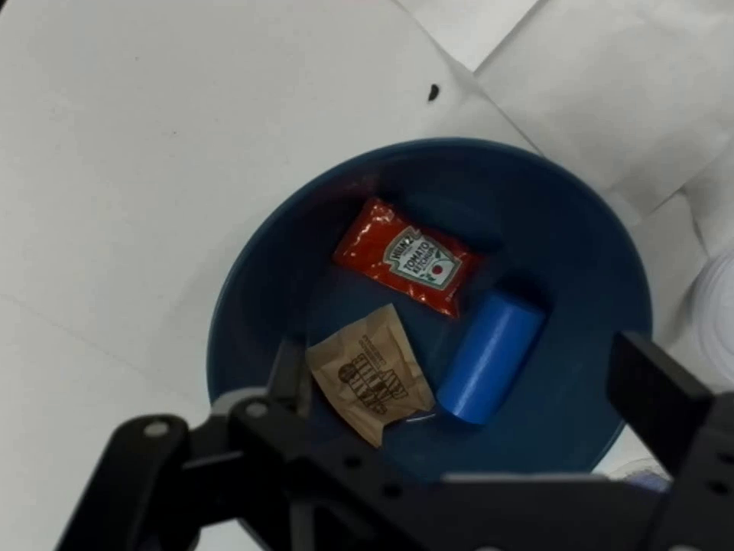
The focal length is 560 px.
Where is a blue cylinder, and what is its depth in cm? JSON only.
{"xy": [508, 320], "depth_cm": 25.7}
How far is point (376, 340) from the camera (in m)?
0.272
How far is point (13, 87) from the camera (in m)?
0.231
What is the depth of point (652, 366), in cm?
13.6
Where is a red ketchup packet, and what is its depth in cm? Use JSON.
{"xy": [410, 257], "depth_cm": 25.5}
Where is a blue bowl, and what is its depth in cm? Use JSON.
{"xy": [474, 188], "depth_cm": 24.2}
